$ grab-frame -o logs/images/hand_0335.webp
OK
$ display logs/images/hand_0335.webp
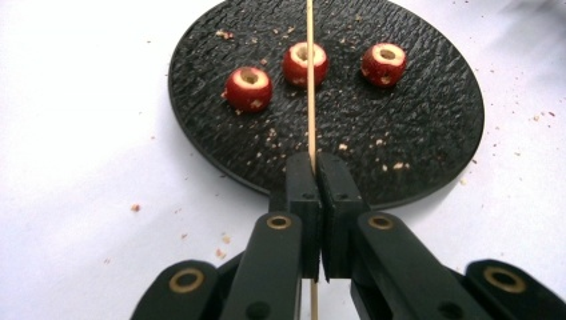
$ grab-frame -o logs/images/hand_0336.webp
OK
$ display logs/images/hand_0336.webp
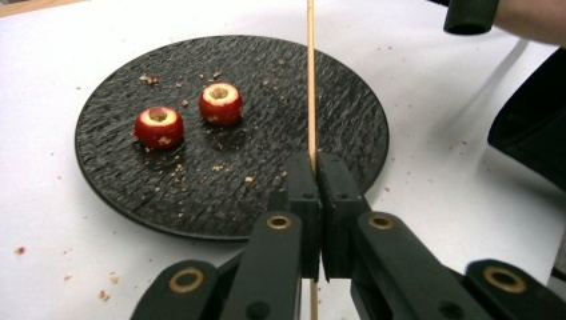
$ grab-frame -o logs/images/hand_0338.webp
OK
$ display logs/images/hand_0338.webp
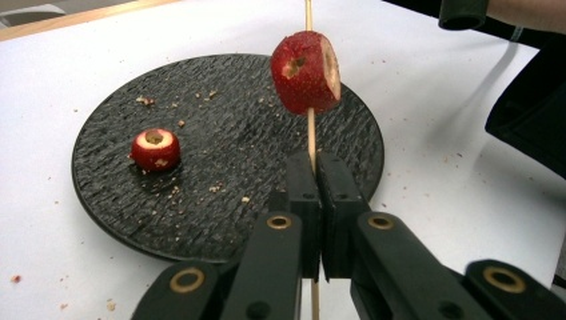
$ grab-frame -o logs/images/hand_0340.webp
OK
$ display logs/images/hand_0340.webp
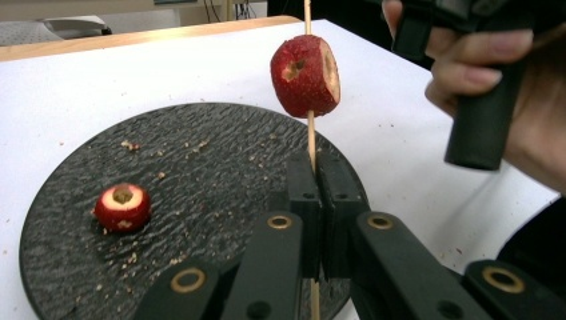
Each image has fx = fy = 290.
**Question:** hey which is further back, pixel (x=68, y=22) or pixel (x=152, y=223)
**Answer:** pixel (x=68, y=22)

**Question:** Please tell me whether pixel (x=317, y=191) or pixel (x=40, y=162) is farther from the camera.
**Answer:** pixel (x=40, y=162)

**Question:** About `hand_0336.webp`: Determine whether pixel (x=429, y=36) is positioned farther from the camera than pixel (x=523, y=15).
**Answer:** Yes.

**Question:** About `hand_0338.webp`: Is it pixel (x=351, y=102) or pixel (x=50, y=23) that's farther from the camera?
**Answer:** pixel (x=50, y=23)

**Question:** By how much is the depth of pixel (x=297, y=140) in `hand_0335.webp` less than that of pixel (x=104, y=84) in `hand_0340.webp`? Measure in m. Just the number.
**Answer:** 0.129

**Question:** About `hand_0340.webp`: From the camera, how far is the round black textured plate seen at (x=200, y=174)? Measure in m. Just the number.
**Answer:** 0.219

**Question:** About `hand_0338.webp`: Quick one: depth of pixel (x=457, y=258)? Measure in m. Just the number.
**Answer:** 0.171

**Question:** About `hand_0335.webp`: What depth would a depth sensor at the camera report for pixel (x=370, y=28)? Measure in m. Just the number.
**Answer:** 0.239

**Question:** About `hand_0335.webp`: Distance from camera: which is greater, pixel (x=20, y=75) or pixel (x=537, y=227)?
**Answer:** pixel (x=20, y=75)

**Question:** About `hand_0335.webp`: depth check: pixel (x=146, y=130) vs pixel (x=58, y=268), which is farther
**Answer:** pixel (x=146, y=130)

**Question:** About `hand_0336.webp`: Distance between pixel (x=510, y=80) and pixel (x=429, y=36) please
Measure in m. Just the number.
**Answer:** 0.107

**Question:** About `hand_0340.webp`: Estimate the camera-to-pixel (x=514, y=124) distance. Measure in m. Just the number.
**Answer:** 0.138

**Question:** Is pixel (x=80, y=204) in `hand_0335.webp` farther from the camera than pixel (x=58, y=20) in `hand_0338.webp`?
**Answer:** No.

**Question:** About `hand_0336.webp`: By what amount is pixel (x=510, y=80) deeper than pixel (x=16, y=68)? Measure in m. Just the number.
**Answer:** 0.052

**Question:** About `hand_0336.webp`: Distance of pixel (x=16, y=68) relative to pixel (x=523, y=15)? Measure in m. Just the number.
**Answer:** 0.373

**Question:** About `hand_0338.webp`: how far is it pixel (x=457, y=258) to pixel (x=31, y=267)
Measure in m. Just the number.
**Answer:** 0.238

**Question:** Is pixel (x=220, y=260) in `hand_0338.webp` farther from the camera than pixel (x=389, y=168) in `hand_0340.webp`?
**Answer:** No.

